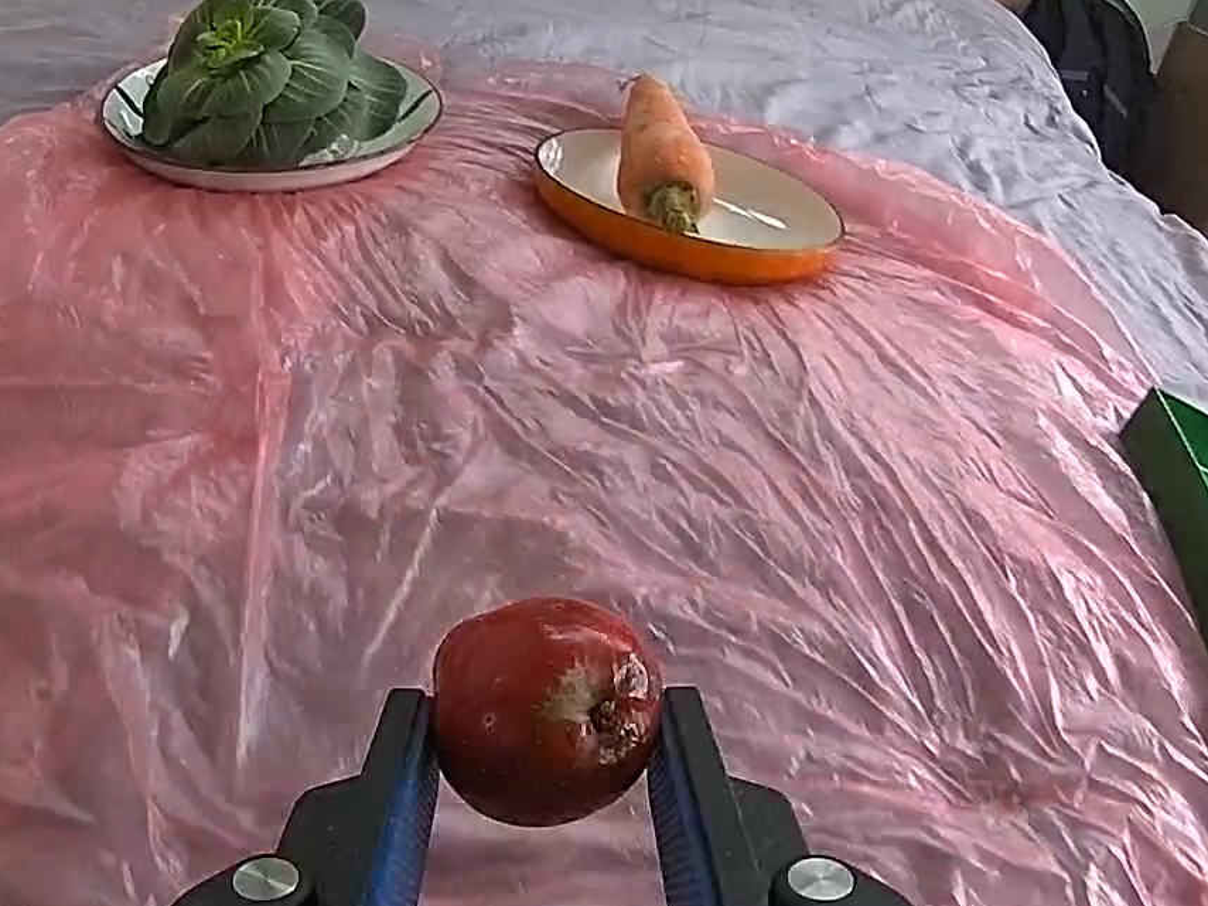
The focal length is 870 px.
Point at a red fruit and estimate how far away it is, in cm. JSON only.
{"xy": [549, 687], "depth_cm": 10.3}
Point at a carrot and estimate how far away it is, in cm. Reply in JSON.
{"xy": [668, 184], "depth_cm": 39.5}
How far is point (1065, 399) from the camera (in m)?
0.362
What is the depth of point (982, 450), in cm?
32.2
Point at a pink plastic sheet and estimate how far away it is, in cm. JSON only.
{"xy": [86, 489], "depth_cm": 22.0}
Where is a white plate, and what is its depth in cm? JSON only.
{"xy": [354, 159], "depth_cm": 39.4}
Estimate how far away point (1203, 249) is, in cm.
73.5
